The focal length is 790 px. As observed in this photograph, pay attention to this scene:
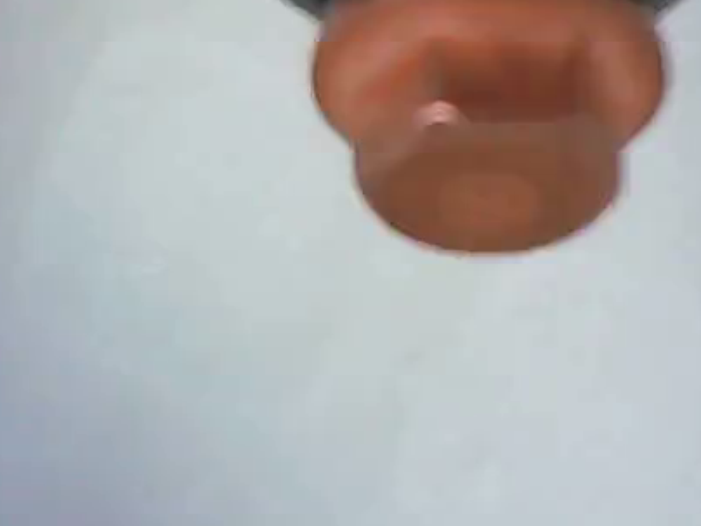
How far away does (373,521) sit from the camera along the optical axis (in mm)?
250

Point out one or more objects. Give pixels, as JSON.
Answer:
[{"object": "copper bolt", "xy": [488, 113]}]

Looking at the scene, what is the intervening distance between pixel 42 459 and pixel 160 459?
0.034m

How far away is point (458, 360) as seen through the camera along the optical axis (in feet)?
0.840

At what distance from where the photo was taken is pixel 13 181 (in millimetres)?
229

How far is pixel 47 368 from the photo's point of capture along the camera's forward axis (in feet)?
0.756

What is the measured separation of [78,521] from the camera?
232 millimetres

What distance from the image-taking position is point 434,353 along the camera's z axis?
255mm

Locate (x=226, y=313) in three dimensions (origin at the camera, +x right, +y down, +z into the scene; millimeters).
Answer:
(-38, 16, 242)

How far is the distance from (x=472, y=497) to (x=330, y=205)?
10.0 centimetres

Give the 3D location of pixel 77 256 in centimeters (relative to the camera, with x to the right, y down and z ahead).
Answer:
(-8.3, -0.2, 23.3)

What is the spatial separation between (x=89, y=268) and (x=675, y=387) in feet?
0.619

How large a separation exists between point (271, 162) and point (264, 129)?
0.035ft

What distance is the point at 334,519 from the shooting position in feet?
0.813

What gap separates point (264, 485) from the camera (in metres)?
0.244
